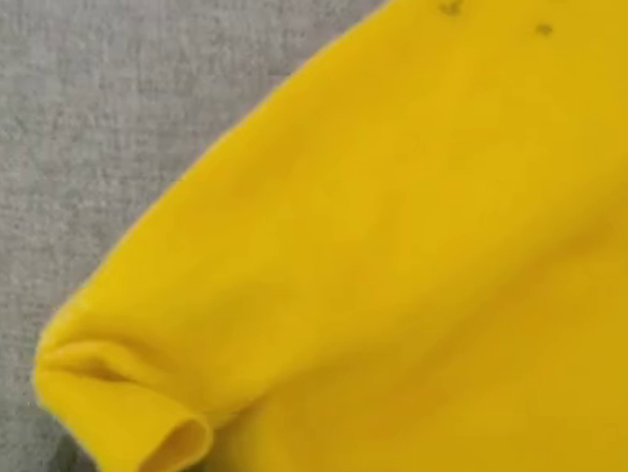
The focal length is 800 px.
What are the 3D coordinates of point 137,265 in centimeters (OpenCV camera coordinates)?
(-2.1, 0.3, 9.3)

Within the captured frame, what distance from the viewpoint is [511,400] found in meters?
0.11

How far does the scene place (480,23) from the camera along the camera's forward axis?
0.13 meters

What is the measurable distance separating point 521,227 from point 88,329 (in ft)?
0.20

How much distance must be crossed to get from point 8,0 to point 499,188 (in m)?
0.07

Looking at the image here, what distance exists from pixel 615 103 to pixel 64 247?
0.08 metres

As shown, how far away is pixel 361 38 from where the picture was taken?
0.12 m

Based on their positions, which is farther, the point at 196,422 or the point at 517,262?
the point at 517,262

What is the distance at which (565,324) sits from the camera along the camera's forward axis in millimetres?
121

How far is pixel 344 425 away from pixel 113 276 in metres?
0.04

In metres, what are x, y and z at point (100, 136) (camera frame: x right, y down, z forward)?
(-0.028, -0.013, 0.103)

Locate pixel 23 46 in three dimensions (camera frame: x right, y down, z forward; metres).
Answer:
(-0.038, -0.025, 0.104)

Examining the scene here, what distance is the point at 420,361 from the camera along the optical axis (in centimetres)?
10.9

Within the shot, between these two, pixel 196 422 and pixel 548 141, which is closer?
pixel 196 422

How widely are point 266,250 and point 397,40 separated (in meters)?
0.04

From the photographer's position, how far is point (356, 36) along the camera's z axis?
4.59 inches

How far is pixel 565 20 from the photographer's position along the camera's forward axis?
134 millimetres

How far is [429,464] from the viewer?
0.346 ft

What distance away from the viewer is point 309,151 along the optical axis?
0.11 m
